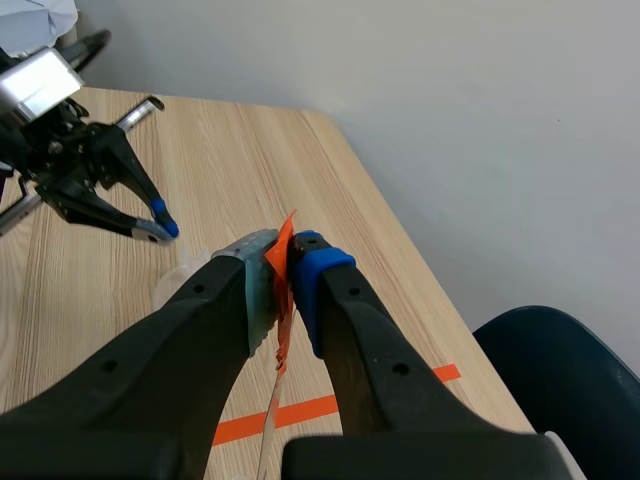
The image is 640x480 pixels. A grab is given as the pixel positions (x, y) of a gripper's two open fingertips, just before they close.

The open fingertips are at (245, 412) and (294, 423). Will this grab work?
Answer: Yes

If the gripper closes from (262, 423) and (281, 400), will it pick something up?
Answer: No

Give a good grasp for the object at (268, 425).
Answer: [[257, 408], [286, 415]]

